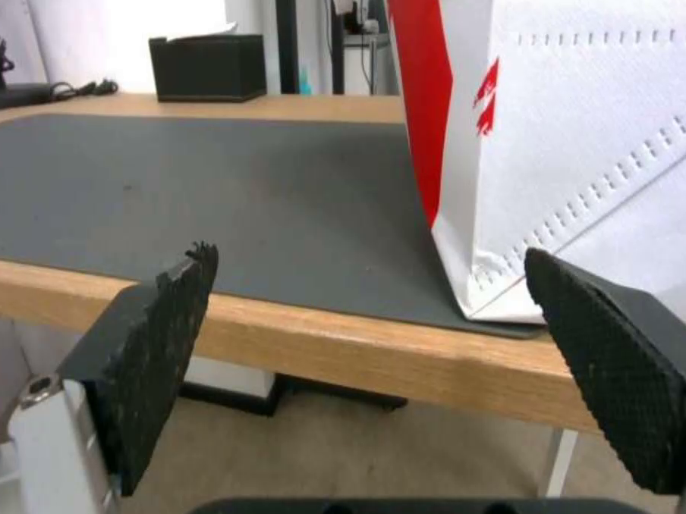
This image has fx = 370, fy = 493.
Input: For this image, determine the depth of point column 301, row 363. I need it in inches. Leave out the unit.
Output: 8.6
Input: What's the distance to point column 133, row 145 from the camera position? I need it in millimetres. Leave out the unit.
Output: 509
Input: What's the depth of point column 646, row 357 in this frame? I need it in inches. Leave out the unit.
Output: 3.0
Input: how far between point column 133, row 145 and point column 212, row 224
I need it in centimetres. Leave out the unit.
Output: 27.9
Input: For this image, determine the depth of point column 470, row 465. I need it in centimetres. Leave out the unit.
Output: 104.3
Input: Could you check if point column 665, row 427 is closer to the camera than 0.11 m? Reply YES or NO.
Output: YES
